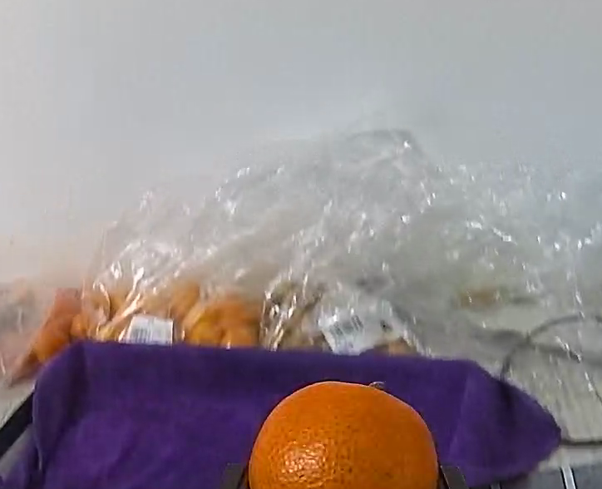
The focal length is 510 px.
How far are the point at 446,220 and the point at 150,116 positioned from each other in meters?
0.287

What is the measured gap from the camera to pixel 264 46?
0.424m

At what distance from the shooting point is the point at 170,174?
48.5 cm

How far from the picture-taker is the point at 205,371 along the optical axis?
1.186 feet

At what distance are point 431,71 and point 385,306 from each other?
20.3 cm

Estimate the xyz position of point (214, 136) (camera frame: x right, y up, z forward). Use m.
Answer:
(-0.080, 0.101, 0.463)

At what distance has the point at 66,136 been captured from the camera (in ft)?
1.606

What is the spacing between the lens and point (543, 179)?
13.15 inches

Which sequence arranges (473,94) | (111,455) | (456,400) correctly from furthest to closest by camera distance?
1. (473,94)
2. (111,455)
3. (456,400)

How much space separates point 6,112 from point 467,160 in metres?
0.477

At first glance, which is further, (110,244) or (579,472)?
(110,244)

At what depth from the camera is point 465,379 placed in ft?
0.950

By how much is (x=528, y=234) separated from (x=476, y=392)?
0.136 m

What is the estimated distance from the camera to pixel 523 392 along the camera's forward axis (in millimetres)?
283

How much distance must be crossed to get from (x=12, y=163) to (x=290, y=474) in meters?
0.550

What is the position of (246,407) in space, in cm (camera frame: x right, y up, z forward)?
(-3.9, -11.2, 34.1)

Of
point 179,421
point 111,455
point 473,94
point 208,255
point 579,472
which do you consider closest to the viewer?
point 579,472

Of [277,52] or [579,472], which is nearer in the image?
[579,472]

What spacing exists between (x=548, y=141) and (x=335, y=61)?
0.193 metres

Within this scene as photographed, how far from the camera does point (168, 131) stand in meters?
0.469

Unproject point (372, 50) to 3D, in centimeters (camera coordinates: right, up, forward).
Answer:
(5.6, 16.5, 40.8)

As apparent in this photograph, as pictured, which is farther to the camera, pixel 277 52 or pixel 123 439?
pixel 277 52

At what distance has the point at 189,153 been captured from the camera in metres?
0.473
